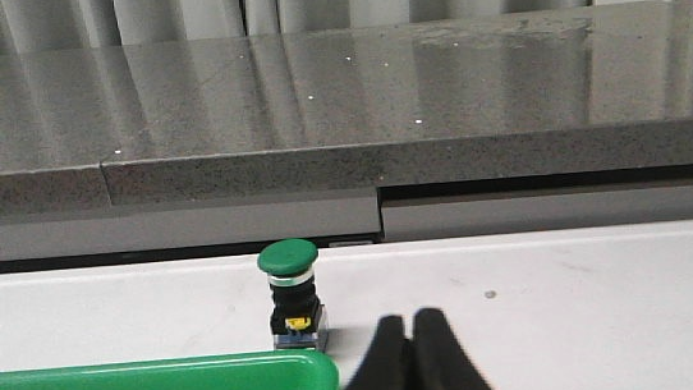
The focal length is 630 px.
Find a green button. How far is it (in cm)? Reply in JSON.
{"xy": [285, 258], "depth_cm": 39.5}
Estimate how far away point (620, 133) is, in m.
0.51
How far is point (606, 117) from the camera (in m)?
0.52
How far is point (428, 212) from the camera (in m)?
0.56
